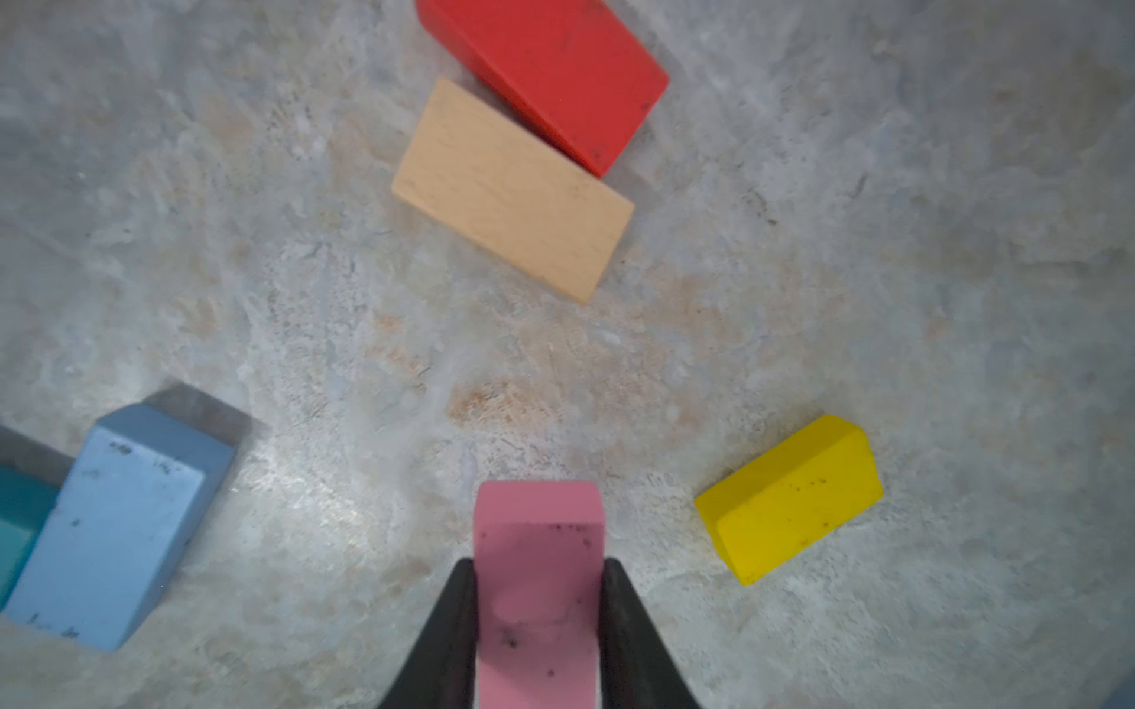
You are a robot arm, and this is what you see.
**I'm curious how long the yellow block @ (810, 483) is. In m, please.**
I make the yellow block @ (810, 483) about 0.063 m.

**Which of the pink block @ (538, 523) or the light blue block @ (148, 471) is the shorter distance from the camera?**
The pink block is the nearer one.

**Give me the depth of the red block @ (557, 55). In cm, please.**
Maybe 10.2 cm.

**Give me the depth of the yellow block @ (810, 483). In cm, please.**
Close to 14.0 cm.

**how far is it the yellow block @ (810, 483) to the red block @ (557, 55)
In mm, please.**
They're about 150 mm apart.

